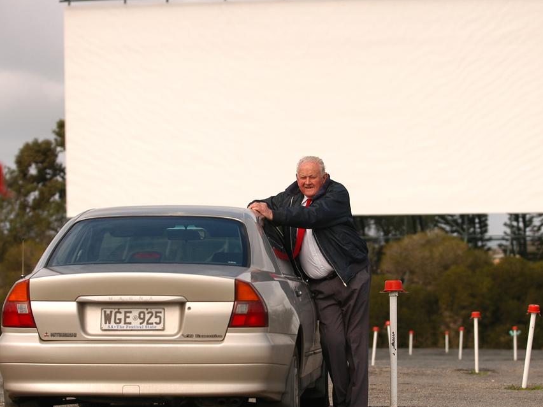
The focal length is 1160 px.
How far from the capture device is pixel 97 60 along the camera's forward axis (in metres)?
39.5

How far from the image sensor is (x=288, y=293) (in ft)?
21.7

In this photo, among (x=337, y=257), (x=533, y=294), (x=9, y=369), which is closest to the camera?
(x=9, y=369)

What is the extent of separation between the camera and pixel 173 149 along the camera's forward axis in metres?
38.7

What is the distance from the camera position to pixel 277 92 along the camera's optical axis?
38.5 meters

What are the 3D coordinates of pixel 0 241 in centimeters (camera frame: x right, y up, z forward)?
(-1388, -196, 5923)

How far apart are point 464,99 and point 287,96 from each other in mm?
5847

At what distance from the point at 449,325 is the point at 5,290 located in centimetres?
1868

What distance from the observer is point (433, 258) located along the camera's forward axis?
4067cm

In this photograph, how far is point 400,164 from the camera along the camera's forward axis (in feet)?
125

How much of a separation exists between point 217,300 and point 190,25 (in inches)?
1332

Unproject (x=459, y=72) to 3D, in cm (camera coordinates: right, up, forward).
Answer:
(621, 433, 3841)

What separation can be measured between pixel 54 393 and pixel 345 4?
33503 mm

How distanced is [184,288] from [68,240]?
107cm

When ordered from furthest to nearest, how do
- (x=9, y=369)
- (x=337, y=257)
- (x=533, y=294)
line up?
(x=533, y=294), (x=337, y=257), (x=9, y=369)

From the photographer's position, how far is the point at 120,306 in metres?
5.99

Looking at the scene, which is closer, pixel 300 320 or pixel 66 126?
pixel 300 320

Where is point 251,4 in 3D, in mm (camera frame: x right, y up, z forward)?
(-676, 6694, 39131)

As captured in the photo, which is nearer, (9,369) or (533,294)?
(9,369)

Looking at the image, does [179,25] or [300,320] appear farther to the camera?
[179,25]

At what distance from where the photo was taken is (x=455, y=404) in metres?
9.12

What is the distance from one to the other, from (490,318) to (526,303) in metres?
1.46

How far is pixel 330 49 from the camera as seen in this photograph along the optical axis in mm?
38222
